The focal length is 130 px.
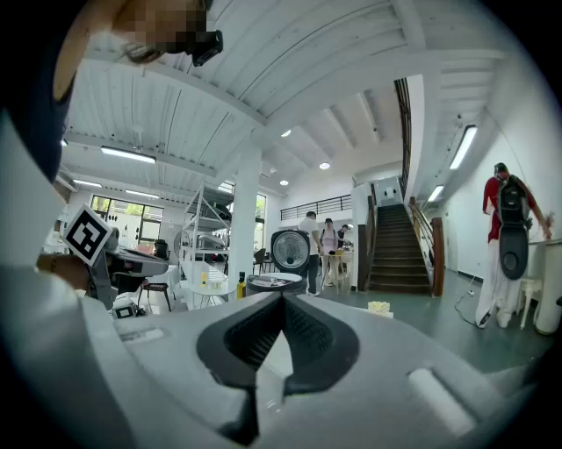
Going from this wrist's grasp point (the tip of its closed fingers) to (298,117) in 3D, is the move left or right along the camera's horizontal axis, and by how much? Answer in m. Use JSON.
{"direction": "right", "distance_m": 0.193}

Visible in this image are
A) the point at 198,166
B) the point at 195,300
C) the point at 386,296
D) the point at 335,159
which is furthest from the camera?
the point at 335,159

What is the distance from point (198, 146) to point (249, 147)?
1138 millimetres

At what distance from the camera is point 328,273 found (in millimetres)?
2731

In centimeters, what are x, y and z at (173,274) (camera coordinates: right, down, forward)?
(-214.2, 96.1, 206.9)

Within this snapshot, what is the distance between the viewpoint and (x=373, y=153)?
503.1cm

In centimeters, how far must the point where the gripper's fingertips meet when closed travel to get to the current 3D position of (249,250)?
162.1

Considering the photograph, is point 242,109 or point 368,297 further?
point 368,297

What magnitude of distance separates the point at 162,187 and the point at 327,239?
514.5cm

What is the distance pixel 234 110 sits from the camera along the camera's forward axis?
4.164 feet

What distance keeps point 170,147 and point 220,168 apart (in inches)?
44.78

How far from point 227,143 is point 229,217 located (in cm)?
142.3

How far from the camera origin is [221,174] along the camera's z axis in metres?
2.664

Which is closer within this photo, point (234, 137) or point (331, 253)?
point (234, 137)

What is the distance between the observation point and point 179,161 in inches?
89.30

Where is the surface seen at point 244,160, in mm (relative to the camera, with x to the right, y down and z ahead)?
(-554, -938, 1772)

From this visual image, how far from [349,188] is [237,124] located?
19.303 feet

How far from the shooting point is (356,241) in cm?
237.5

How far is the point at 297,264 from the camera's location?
2.630ft

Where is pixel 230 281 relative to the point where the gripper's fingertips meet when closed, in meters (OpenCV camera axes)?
(-0.656, 0.659, 1.437)

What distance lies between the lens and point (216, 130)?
1726 millimetres

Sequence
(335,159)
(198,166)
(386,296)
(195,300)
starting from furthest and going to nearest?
(335,159)
(198,166)
(386,296)
(195,300)

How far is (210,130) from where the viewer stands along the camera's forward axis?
1.701 m

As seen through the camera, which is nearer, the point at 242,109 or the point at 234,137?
the point at 242,109

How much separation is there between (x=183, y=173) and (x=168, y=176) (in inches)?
23.85

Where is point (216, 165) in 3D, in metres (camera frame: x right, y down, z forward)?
(-1.509, -1.369, 2.678)

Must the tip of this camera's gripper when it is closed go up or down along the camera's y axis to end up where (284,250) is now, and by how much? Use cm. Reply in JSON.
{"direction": "down", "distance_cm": 11.0}
